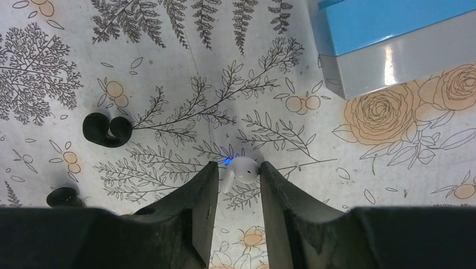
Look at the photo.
<question>is the gripper right of the blue block seen at [354, 23]</question>
<answer>No</answer>
<question>How far ahead of the fingertips, along the approach axis, is the blue block seen at [354, 23]?</question>
<answer>About 1.2 cm</answer>
<question>how far is the white earbud off the gripper centerline, left or right?</question>
<answer>Right 0.3 cm</answer>
<question>What depth does the camera see the white earbud at?</question>
<answer>About 14.9 cm</answer>
